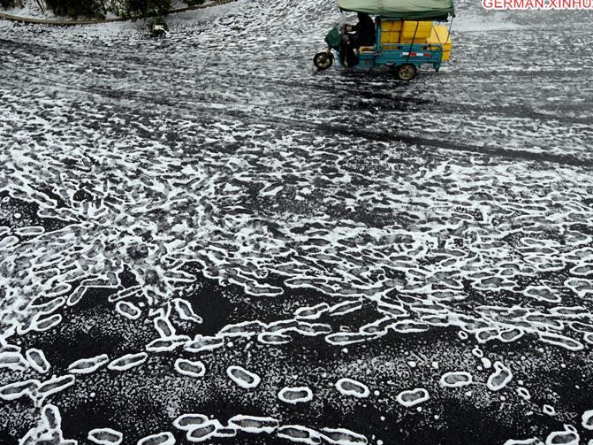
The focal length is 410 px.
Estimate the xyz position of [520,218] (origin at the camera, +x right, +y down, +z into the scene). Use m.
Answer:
(3.47, -0.05, 6.43)

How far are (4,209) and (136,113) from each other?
3319 mm

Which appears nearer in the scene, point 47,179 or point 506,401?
point 506,401

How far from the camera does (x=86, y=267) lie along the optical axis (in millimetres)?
5786

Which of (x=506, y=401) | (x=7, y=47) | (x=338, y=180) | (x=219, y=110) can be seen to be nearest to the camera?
(x=506, y=401)

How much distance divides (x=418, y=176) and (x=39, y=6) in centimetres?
1320

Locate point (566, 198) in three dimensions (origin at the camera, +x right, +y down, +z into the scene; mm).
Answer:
(4369, -384, 6723)

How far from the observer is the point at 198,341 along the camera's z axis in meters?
4.93

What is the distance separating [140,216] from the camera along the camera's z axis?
6523 millimetres

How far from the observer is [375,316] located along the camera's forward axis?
520 cm

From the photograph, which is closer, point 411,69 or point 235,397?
point 235,397

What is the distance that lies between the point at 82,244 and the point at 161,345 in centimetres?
232

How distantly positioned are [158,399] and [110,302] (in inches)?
63.8

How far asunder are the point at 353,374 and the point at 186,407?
1.89 meters

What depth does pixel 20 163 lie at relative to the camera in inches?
294

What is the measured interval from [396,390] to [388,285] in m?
1.47

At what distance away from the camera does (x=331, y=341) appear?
495 cm

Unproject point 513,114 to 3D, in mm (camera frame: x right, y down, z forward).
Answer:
(4410, -2190, 8421)

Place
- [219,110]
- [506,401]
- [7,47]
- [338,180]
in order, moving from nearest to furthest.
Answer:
[506,401] → [338,180] → [219,110] → [7,47]

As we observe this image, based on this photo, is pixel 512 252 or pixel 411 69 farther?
pixel 411 69

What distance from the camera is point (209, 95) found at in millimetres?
9241

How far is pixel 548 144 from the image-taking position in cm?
773

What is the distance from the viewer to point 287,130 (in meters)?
8.16
